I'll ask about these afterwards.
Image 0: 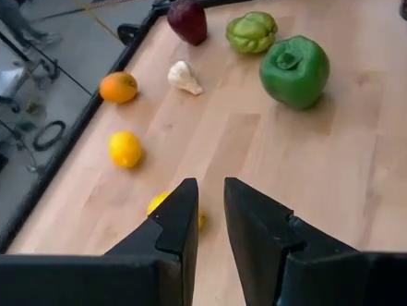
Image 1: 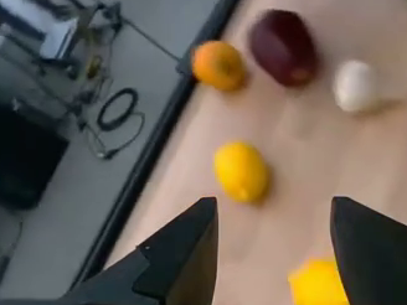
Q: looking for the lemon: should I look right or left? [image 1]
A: right
